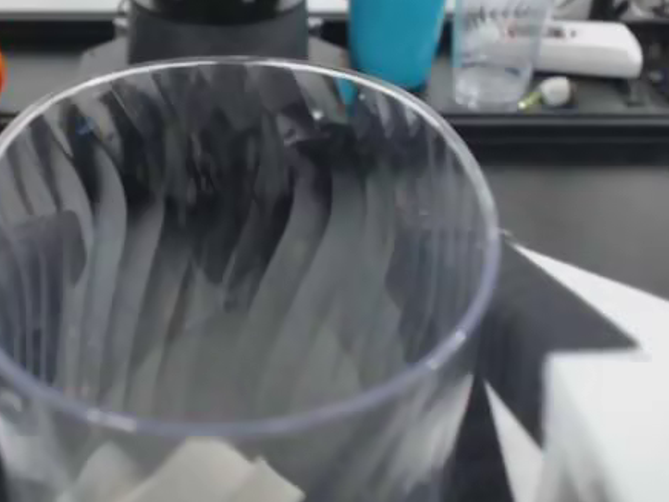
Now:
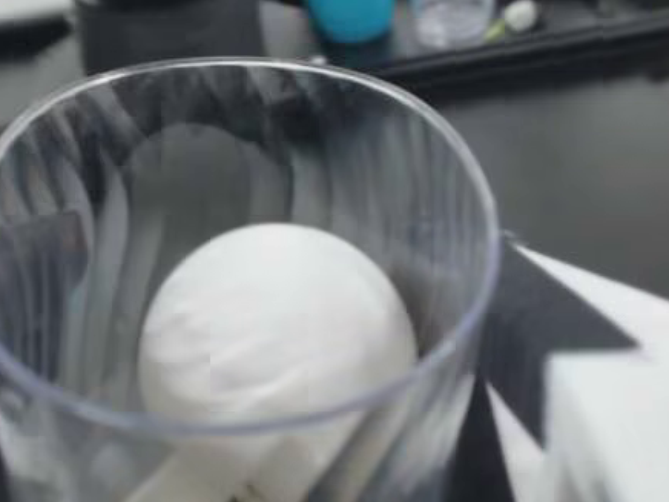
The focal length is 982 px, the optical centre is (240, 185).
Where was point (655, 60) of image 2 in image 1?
out of view
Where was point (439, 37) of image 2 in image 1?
[474, 99]
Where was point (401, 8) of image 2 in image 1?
[441, 65]
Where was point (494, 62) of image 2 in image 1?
[525, 131]
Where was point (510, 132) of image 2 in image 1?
[532, 201]
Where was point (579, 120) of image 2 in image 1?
[600, 200]
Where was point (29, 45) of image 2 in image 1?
[79, 41]
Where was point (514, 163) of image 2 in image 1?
[533, 231]
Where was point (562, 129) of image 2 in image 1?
[583, 206]
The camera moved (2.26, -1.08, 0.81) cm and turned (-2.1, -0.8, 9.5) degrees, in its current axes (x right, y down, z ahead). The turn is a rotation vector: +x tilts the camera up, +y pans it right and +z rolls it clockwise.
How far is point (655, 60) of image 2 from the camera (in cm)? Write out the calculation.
In image 1: out of view, so can't triangulate
Depth by eye ≈ 64.1 cm
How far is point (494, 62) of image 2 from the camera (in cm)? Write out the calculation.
In image 1: (525, 131)
Lens distortion: small
Without the rotation = (525, 131) rotated by (2.1, 0.8, -9.5) degrees = (525, 47)
Disparity in x = 525 - 494 = 31 px
Pixels from centre = 525 - 240 = 285 px
Depth = (focal length × move right - pixels from centre × move ahead) / disparity = (982 × 2.26 - 285 × 0.81) / 31 = (2219.32 - 230.85) / 31 = 1988.47 / 31 = 64.1 cm
